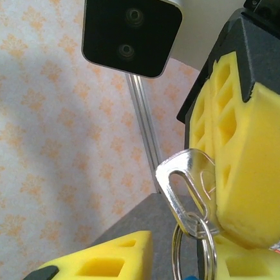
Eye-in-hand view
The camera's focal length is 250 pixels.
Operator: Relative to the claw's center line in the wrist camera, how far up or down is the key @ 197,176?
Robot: 0.033 metres up
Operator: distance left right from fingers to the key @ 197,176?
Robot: 0.007 metres to the right
